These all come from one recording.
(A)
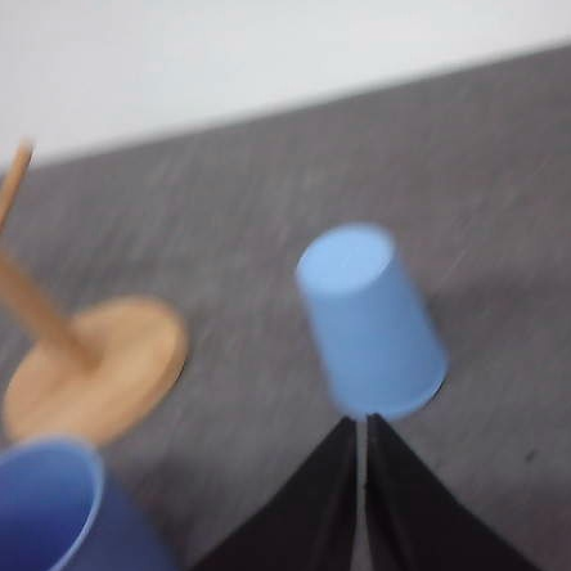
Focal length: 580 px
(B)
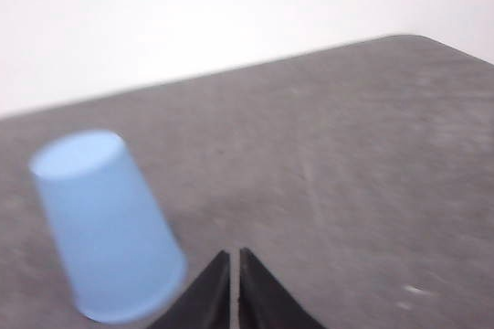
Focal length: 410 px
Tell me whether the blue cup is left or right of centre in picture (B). left
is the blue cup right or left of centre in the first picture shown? right
